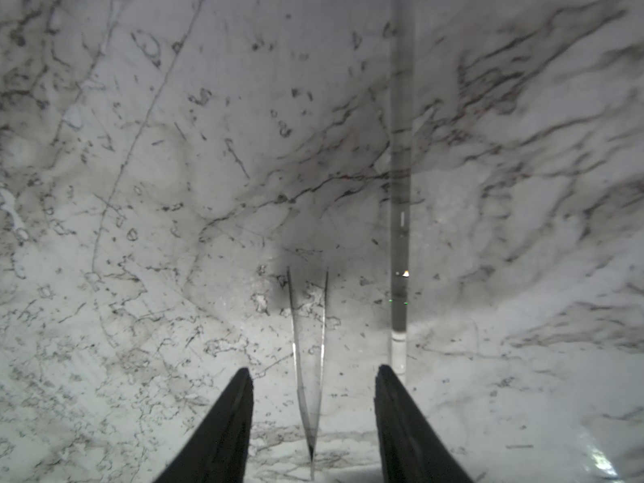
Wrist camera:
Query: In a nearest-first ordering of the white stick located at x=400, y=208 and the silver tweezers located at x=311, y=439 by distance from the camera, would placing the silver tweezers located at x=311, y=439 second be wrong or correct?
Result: Correct
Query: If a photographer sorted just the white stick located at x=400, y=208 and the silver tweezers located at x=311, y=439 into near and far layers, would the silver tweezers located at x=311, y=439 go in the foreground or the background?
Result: The background
